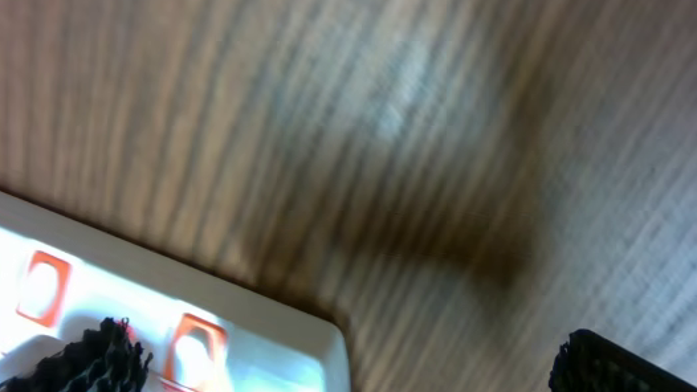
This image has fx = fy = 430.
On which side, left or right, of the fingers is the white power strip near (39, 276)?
left
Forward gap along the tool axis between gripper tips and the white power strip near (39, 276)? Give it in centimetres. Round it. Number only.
4
